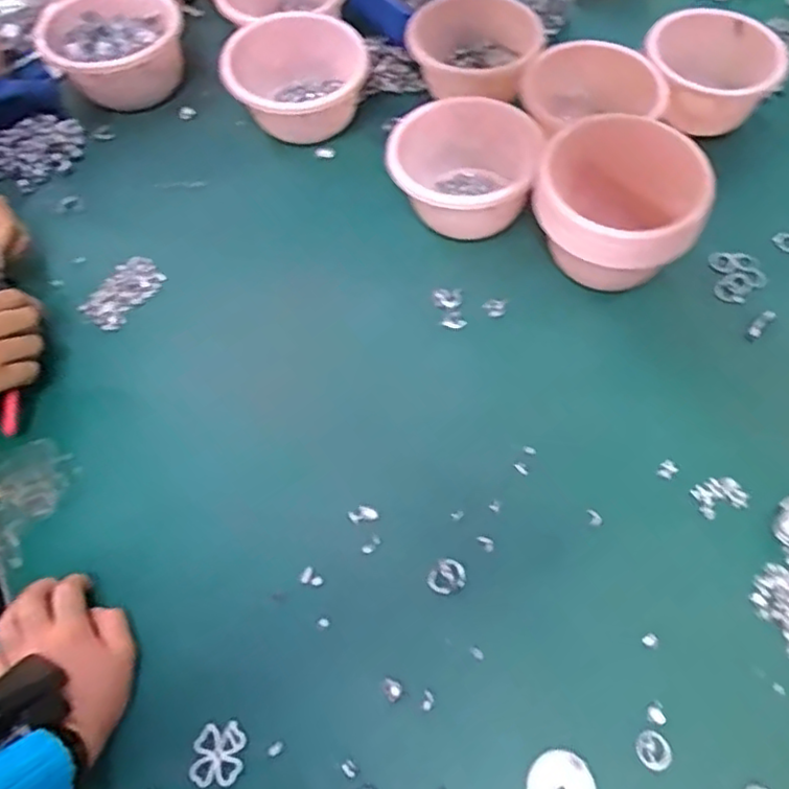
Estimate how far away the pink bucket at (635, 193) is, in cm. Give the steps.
Endpoints: (531, 202), (715, 202)
True size ≈ 17.7 cm
Apparent size = 715 − 531 = 184 px
Focal length ≈ 680 px
Distance = focal length × true size / apparent size = 680 × 17.7 / 184 = 65.4 cm
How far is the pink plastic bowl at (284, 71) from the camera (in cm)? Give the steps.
Endpoints: (218, 73), (369, 73)
True size ≈ 17.1 cm
Apparent size = 369 − 218 = 151 px
Distance = focal length × true size / apparent size = 680 × 17.1 / 151 = 77.0 cm
